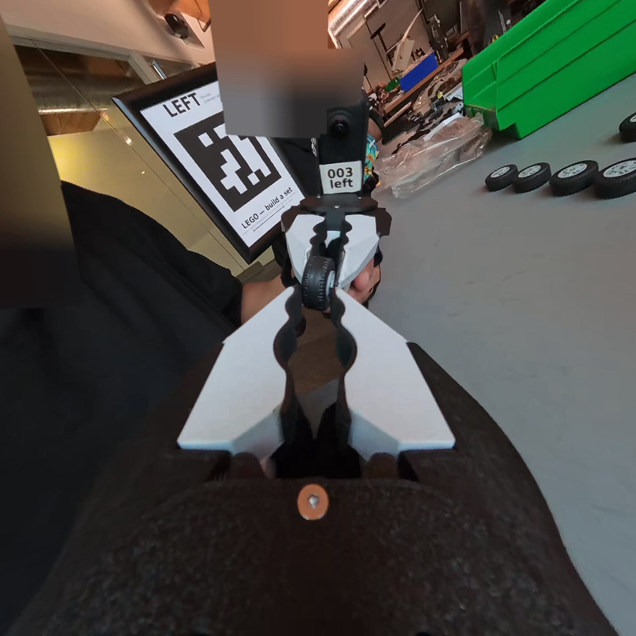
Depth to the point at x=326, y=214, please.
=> 0.237 m
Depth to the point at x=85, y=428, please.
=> 0.185 m
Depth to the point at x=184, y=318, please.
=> 0.305 m
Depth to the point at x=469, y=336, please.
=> 0.191 m
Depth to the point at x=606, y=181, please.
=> 0.197 m
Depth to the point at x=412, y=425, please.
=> 0.067 m
